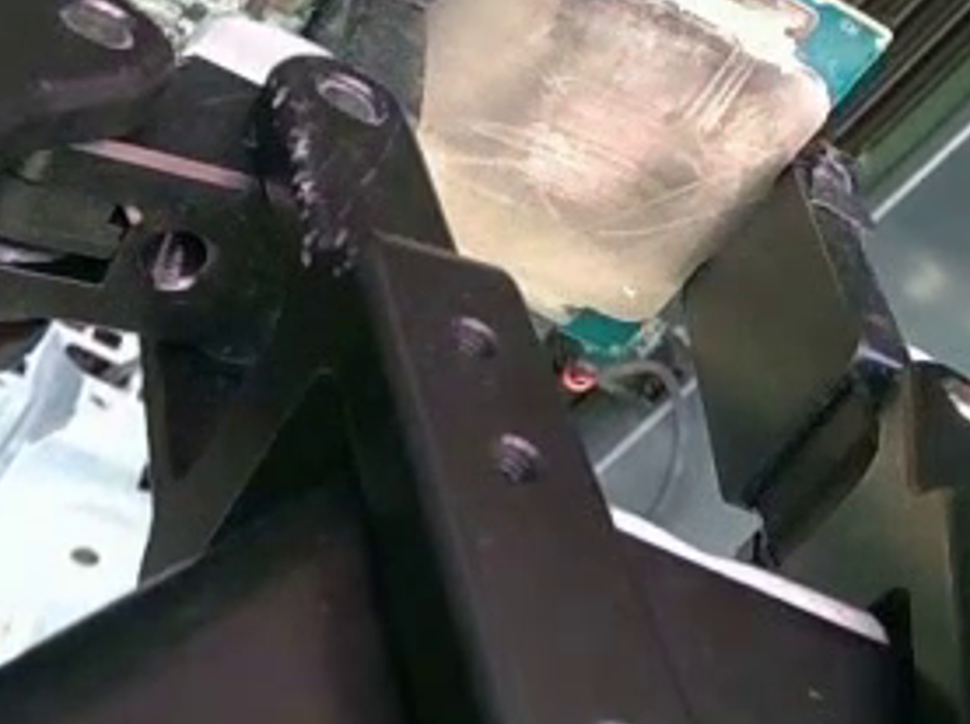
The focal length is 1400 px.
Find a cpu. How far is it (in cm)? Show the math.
Location: (625, 85)
Endpoints: (430, 3), (755, 198)
Size in pixels = sqrt((755 - 430)^2 + (198 - 3)^2) = 379 px
Physical size: about 4.1 cm
Distance from the camera = focal length * physical size / size in pixels = 1400 * 4.1 / 379 = 15.1 cm
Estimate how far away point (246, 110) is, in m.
0.11
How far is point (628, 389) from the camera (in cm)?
36.9
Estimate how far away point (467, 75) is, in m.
0.14
